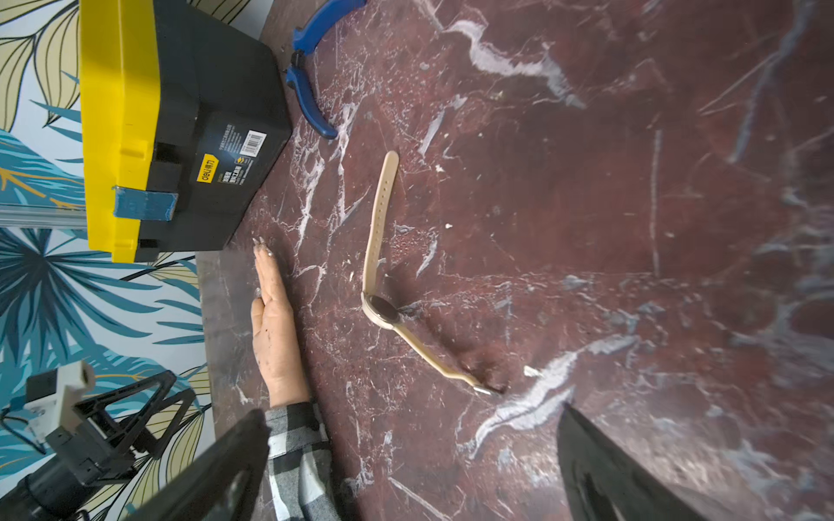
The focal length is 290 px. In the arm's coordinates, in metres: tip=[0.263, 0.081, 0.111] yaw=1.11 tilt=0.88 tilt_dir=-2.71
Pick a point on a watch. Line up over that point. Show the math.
Watch: pixel (380, 313)
Where the gripper would land: (534, 356)
Offset right in the picture ≈ -0.102 m
Offset up in the picture ≈ 0.015 m
Picture right, in the arm's axes = (cos(yaw), sin(yaw)) = (cos(1.11), sin(1.11)) = (0.445, 0.896)
Picture up, in the arm's axes = (-sin(yaw), cos(yaw)) = (-0.896, 0.445)
Move = offset right × picture right + offset up × picture up = -0.102 × (0.445, 0.896) + 0.015 × (-0.896, 0.445) = (-0.059, -0.085) m
New position = tip + move = (0.263, 0.081) + (-0.059, -0.085) = (0.204, -0.004) m
Length of the move = √((-0.059)² + (-0.085)²) = 0.103 m
Lined up already (within 0.02 m)? 0.103 ≥ 0.02, so no
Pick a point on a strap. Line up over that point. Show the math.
Strap: pixel (392, 159)
Where the gripper would land: (534, 356)
Offset right in the picture ≈ -0.107 m
Offset up in the picture ≈ 0.129 m
Picture right, in the arm's axes = (cos(yaw), sin(yaw)) = (cos(1.11), sin(1.11)) = (0.445, 0.896)
Picture up, in the arm's axes = (-sin(yaw), cos(yaw)) = (-0.896, 0.445)
Move = offset right × picture right + offset up × picture up = -0.107 × (0.445, 0.896) + 0.129 × (-0.896, 0.445) = (-0.163, -0.038) m
New position = tip + move = (0.263, 0.081) + (-0.163, -0.038) = (0.100, 0.043) m
Length of the move = √((-0.163)² + (-0.038)²) = 0.167 m
Lined up already (within 0.02 m)? 0.167 ≥ 0.02, so no
